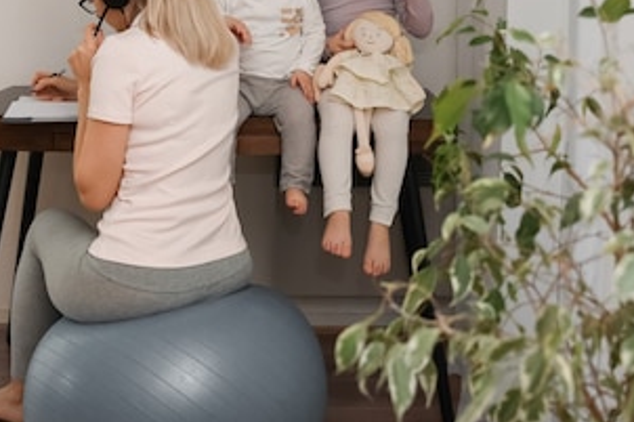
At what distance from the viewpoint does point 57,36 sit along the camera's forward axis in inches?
134

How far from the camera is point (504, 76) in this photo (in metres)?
1.47

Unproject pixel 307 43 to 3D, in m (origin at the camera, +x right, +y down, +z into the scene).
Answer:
(-0.02, -0.37, 2.91)

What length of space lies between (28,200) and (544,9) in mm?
1461

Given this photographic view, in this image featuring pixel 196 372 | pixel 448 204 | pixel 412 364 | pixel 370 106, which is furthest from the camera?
pixel 448 204

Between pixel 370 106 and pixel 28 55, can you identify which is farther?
pixel 28 55

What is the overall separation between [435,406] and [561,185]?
3.13 ft

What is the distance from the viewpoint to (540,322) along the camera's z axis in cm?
121

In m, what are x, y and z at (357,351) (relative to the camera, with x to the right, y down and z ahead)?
(0.04, 0.14, 1.34)

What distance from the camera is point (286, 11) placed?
2922 millimetres

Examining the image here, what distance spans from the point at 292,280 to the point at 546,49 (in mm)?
1423

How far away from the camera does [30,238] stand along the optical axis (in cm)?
259

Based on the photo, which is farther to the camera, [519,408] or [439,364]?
[439,364]

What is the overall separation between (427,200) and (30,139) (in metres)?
1.16

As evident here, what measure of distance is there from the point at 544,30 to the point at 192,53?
2.03 ft

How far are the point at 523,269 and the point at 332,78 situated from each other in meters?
1.48

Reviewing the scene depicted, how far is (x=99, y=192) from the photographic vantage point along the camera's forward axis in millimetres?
2364

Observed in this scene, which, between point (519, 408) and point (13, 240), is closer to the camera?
point (519, 408)

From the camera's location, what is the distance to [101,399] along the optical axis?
2.19 meters

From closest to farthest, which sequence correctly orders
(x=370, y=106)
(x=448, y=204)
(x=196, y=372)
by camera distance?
(x=196, y=372), (x=370, y=106), (x=448, y=204)

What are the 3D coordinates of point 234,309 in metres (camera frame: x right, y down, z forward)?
(-0.15, 0.17, 2.33)

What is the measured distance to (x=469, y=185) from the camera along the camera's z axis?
4.68ft

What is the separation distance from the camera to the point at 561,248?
141cm
